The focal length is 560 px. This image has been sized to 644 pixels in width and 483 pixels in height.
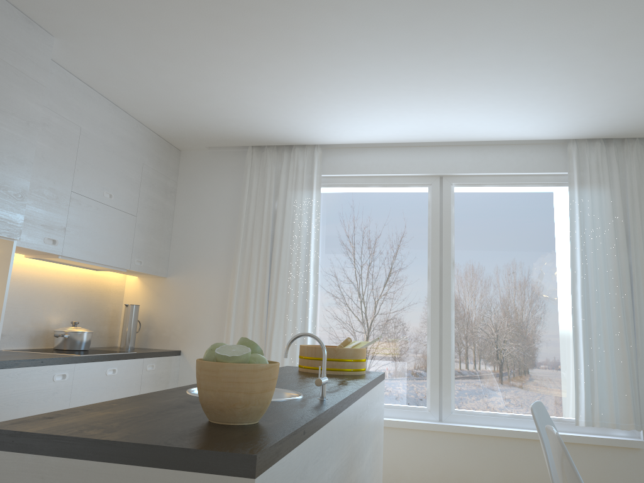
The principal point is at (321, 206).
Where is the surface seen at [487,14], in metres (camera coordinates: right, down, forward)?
(0.80, -0.93, 2.69)

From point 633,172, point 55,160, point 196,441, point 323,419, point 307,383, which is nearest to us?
point 196,441

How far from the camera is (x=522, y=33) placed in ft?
9.33

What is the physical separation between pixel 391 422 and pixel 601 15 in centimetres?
304

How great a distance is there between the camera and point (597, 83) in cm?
335

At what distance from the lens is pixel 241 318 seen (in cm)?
453

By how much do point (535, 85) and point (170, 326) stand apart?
134 inches

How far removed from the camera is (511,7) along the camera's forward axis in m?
2.63

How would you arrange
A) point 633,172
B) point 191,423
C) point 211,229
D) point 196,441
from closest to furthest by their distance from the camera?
point 196,441 < point 191,423 < point 633,172 < point 211,229

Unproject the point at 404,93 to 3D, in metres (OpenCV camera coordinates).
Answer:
(0.54, -0.74, 3.62)

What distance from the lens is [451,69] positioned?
10.7 ft

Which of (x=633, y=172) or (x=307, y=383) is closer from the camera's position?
(x=307, y=383)

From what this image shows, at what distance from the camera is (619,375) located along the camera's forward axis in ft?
12.6

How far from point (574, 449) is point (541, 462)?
248mm

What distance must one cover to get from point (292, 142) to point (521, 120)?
5.97 ft

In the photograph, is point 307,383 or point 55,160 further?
point 55,160

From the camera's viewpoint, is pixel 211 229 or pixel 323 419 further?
pixel 211 229

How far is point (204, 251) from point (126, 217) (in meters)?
0.82

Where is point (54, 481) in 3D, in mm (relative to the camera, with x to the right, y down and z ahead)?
(-516, 530, 1073)

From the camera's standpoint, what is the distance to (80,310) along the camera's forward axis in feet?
14.1

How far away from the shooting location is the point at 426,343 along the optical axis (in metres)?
4.35

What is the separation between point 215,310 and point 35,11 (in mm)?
2664

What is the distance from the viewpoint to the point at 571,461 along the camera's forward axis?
5.52 feet
